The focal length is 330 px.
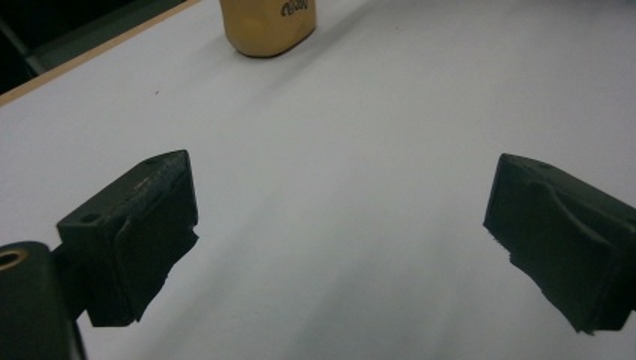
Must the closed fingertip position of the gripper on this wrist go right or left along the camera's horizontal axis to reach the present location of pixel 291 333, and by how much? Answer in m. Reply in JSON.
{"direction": "left", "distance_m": 0.020}

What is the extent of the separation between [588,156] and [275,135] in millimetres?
168

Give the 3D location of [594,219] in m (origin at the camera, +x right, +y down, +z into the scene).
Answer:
(0.055, 0.008, 0.064)

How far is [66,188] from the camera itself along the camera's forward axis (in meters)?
0.207

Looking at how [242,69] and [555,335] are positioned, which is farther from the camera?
[242,69]

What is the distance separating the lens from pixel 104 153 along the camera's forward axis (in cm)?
22.7

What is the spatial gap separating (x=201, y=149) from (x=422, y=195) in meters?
0.140

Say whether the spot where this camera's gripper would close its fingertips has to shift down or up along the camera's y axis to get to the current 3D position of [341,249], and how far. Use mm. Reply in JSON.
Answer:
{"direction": "down", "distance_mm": 29}

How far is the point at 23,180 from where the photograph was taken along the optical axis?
22.1 cm

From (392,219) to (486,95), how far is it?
0.111 meters

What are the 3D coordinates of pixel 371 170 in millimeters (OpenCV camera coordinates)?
(28, -5, 174)

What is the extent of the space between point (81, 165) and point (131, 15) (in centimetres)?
163.1

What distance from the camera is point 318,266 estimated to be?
14.2 cm

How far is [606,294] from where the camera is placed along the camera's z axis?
0.062m

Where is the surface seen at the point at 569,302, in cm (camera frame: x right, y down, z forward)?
(5.4, 2.6, 6.9)

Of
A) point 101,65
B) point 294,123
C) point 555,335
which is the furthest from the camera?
point 101,65

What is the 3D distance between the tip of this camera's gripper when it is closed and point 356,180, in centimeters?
6.0

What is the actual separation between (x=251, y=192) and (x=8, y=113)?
285 mm

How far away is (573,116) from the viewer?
17.7cm

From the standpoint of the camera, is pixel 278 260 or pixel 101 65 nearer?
pixel 278 260

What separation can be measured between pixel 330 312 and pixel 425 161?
9.3 centimetres

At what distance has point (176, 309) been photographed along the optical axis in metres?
0.139

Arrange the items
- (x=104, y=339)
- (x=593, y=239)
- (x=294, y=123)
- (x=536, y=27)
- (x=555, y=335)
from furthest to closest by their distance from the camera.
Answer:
1. (x=536, y=27)
2. (x=294, y=123)
3. (x=104, y=339)
4. (x=555, y=335)
5. (x=593, y=239)

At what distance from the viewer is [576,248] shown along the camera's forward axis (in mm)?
66

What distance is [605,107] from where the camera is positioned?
177mm

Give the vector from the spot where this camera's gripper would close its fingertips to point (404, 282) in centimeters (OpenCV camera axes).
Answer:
(2.5, 3.9, 1.9)

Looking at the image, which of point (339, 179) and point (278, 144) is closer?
point (339, 179)
